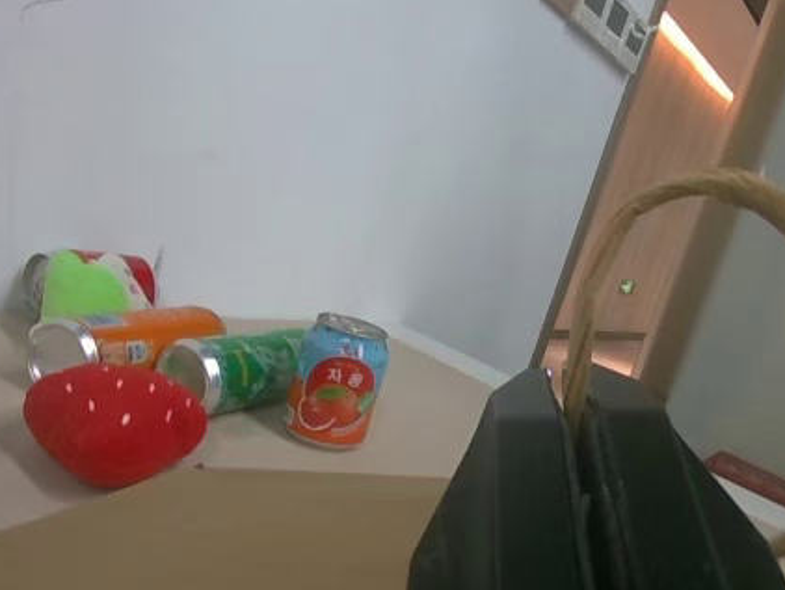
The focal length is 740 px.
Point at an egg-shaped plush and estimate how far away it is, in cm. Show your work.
Location: (116, 423)
Endpoints: (47, 451), (178, 386)
Apparent span = √((178 - 47)² + (451 - 386)²) = 146 px
Physical span ≈ 7.3 cm
Depth = focal length × physical span / apparent span = 740 × 7.3 / 146 = 37.0 cm
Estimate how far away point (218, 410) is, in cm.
50.1
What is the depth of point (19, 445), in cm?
39.7
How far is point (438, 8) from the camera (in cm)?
86.3
